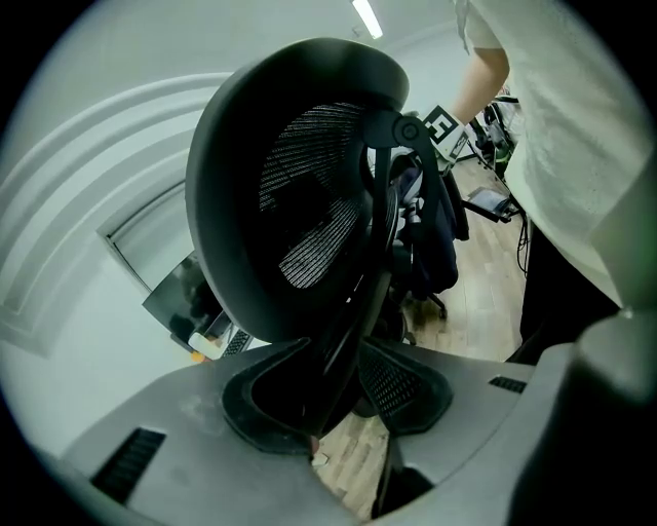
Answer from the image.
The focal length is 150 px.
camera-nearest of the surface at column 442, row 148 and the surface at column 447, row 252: surface at column 442, row 148
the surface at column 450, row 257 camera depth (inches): 23.1
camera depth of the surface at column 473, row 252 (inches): 42.4
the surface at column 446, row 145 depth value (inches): 7.6
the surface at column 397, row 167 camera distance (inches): 11.2
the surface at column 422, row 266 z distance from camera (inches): 25.3
